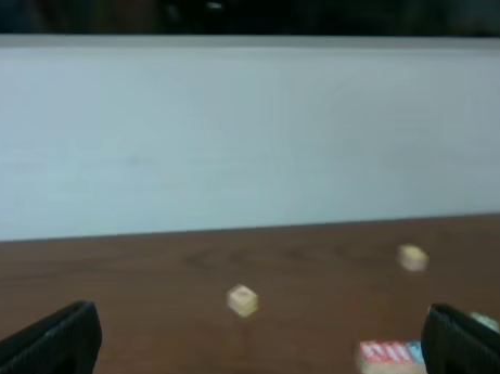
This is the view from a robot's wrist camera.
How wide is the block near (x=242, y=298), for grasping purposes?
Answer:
About 4.9 centimetres
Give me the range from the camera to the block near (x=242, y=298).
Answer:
About 53.4 centimetres
